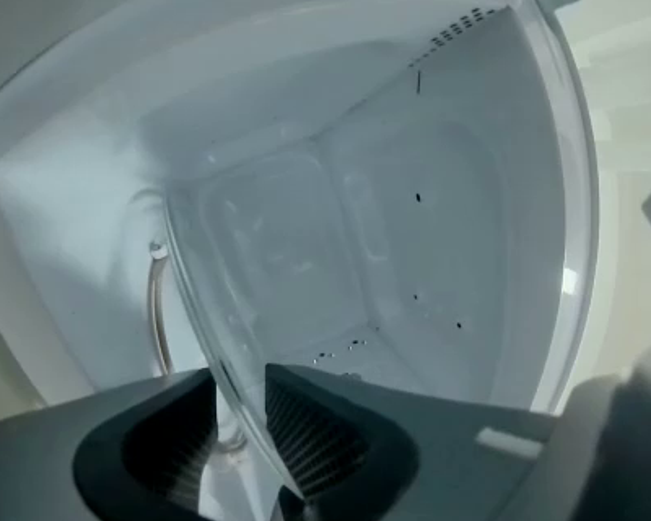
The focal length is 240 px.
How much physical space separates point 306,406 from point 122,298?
0.140 meters

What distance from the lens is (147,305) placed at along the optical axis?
0.139 metres

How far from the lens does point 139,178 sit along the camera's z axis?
0.404ft

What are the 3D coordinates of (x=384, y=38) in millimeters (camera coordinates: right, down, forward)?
(39, -113, 105)

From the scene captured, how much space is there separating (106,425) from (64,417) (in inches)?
0.58

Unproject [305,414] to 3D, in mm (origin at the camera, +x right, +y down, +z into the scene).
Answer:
(-4, 53, 77)

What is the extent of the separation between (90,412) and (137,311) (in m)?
0.113

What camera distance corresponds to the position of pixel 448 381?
213 millimetres

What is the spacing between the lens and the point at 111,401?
0.050 metres

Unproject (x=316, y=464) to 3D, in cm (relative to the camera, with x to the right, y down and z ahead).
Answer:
(0.1, 7.0, 7.3)

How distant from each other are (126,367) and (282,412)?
127 millimetres

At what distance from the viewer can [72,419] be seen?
3.6 cm

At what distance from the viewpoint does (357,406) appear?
0.066 meters

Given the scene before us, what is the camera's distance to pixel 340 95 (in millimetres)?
156

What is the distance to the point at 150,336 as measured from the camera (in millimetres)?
141

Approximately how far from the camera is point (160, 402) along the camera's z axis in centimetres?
5.7
